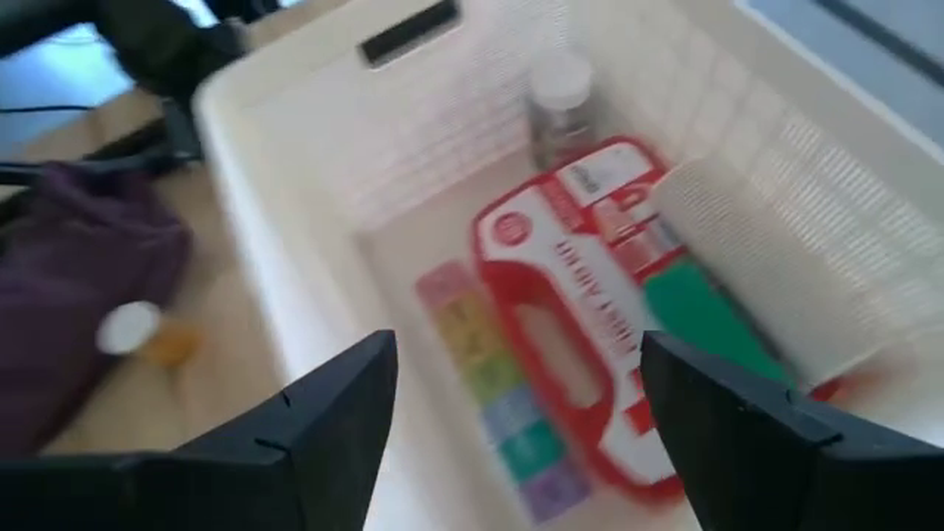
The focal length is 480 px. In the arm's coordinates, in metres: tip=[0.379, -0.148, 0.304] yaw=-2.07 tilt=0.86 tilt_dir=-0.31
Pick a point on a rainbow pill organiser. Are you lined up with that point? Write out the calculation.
Rainbow pill organiser: at (502, 391)
Spot straight below the gripper: (577, 462)
Offset right in the picture ≈ -0.056 m
Offset up in the picture ≈ 0.054 m
Picture right, in the arm's axes = (cos(yaw), sin(yaw)) = (cos(-2.07), sin(-2.07)) = (-0.479, -0.878)
Picture up, in the arm's axes = (-sin(yaw), cos(yaw)) = (0.878, -0.479)
Move = offset right · picture right + offset up · picture up = -0.056 · (-0.479, -0.878) + 0.054 · (0.878, -0.479) = (0.074, 0.023) m
Goal = tip + move = (0.379, -0.148) + (0.074, 0.023) = (0.453, -0.125) m
Length of the move = √(0.074² + 0.023²) = 0.077 m
Lined up (within 0.02 m)? 0.077 ≥ 0.02, so no
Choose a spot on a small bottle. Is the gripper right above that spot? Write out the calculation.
Small bottle: at (561, 96)
Spot straight below the gripper: (577, 462)
Offset right in the picture ≈ 0.014 m (as if seen from straight overhead; perspective puts the point's pixel left of the landing spot)
Offset up in the picture ≈ 0.274 m
Picture right, in the arm's axes = (cos(yaw), sin(yaw)) = (cos(-2.07), sin(-2.07)) = (-0.479, -0.878)
Picture up, in the arm's axes = (-sin(yaw), cos(yaw)) = (0.878, -0.479)
Move = offset right · picture right + offset up · picture up = 0.014 · (-0.479, -0.878) + 0.274 · (0.878, -0.479) = (0.234, -0.144) m
Goal = tip + move = (0.379, -0.148) + (0.234, -0.144) = (0.613, -0.292) m
Length of the move = √(0.234² + (-0.144)²) = 0.275 m
Lined up (within 0.02 m)? 0.275 ≥ 0.02, so no
